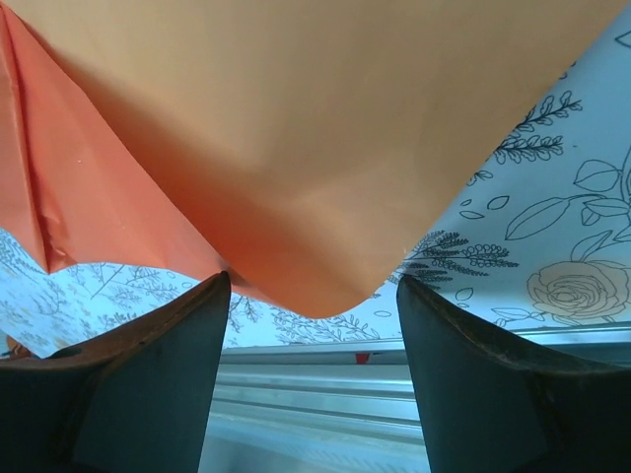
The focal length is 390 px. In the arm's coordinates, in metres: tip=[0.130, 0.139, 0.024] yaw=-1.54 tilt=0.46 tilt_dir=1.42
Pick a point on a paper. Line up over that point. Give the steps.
Paper: at (292, 123)
Where the gripper would land: (319, 274)
Error right in the picture: about -0.013 m
Error up in the picture: about 0.058 m
Picture right, in the arm's axes = (cos(yaw), sin(yaw)) = (cos(-1.54), sin(-1.54)) = (0.031, -1.000)
Picture up, in the arm's axes = (-sin(yaw), cos(yaw)) = (1.000, 0.031)
Move = error right * picture right + error up * picture up = -0.013 * (0.031, -1.000) + 0.058 * (1.000, 0.031) = (0.058, 0.015) m
Target = tip + move = (0.130, 0.139) + (0.058, 0.015) = (0.188, 0.154) m
Distance to move = sqrt(0.058^2 + 0.015^2) = 0.060 m
Lined up already (within 0.02 m)? 0.060 >= 0.02, so no
